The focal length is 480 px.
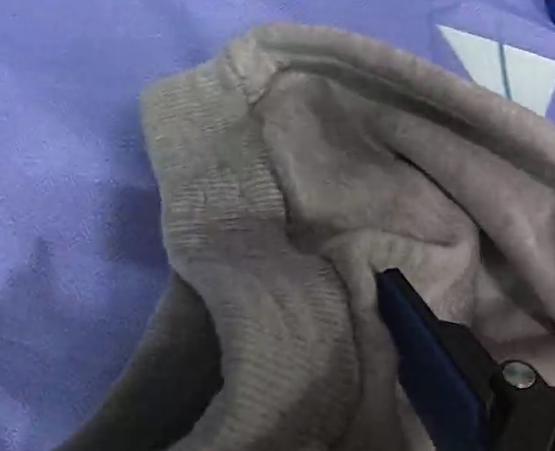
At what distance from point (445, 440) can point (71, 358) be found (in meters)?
0.104

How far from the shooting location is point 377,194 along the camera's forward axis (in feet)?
0.439

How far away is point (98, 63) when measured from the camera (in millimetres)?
158

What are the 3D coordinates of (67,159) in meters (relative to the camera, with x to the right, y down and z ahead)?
(-0.068, -0.021, 0.147)

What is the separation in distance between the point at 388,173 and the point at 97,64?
0.352 ft

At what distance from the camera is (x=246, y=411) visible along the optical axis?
0.098 meters

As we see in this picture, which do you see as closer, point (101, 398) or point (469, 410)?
point (469, 410)

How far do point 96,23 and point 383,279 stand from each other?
137 mm

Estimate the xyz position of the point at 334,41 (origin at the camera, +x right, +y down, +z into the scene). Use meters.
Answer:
(0.017, -0.049, 0.126)

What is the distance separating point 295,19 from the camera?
0.180 metres

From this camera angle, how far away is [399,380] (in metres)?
0.107

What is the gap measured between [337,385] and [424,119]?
7.9 cm

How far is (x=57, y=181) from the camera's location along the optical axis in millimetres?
144

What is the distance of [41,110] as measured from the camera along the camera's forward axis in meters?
0.149

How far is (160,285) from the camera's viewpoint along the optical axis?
5.65 inches

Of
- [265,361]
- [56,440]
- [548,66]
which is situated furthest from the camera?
[548,66]

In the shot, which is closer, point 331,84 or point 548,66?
point 331,84

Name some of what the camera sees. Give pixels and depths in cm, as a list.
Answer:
- purple bedsheet [51, 13]: 15.9 cm
